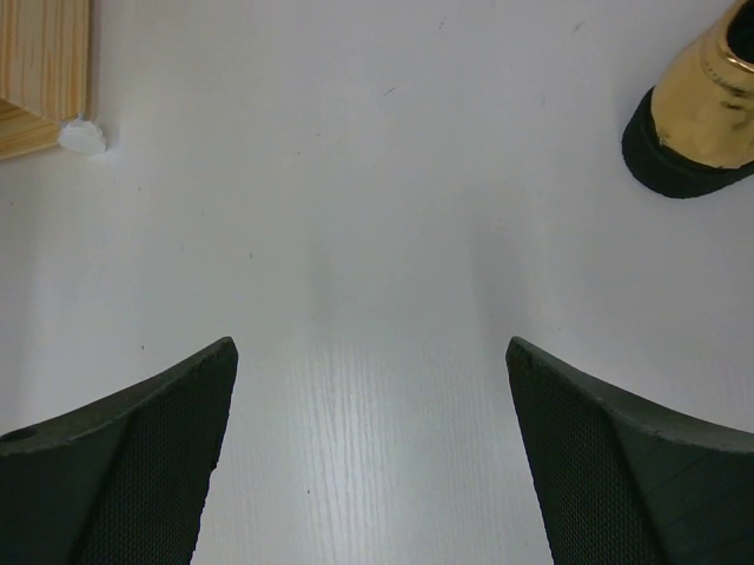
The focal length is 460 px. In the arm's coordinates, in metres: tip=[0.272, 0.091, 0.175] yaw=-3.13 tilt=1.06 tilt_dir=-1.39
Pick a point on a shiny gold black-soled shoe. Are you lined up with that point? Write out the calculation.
Shiny gold black-soled shoe: at (689, 132)
Spot straight below the gripper: (442, 355)
Gap right in the image ≈ 0.136 m
Gap up in the image ≈ 0.109 m
Image right, in the arm's axes = (cos(yaw), sin(yaw)) = (cos(-3.13), sin(-3.13)) = (-1.000, -0.012)
Image up, in the arm's axes = (-sin(yaw), cos(yaw)) = (0.012, -1.000)
Move = gap right × image right + gap up × image up = 0.136 × (-1.000, -0.012) + 0.109 × (0.012, -1.000) = (-0.135, -0.111) m
Target = tip + move = (0.272, 0.091) + (-0.135, -0.111) = (0.137, -0.020) m
Length of the move = √((-0.135)² + (-0.111)²) = 0.175 m
Lined up (within 0.02 m)? 0.175 ≥ 0.02, so no
